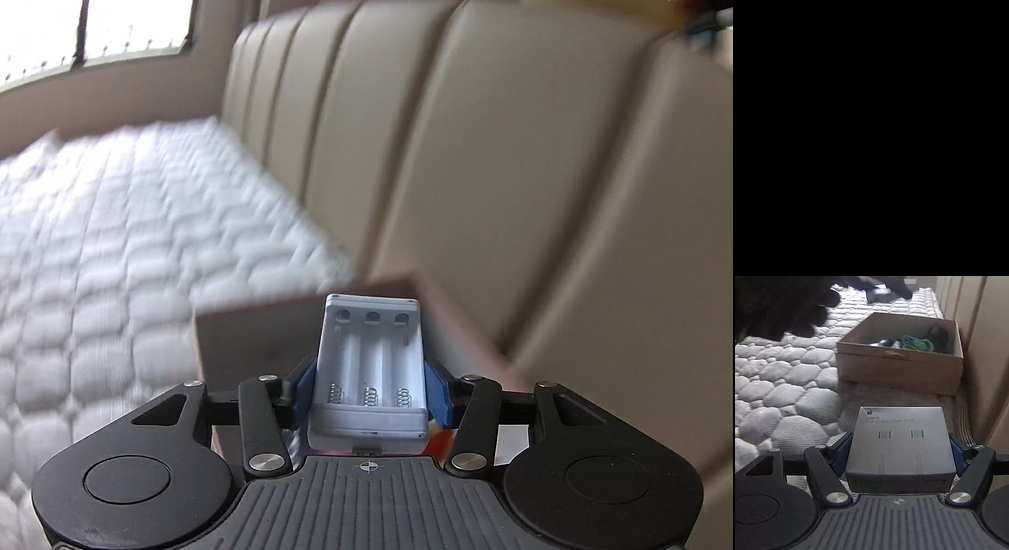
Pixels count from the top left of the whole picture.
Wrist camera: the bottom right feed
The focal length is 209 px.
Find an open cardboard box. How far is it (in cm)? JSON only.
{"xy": [900, 369], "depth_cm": 31.3}
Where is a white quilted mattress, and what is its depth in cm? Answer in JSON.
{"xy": [756, 400], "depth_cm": 28.3}
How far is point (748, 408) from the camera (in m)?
0.263
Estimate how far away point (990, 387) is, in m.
0.222
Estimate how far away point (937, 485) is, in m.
0.099
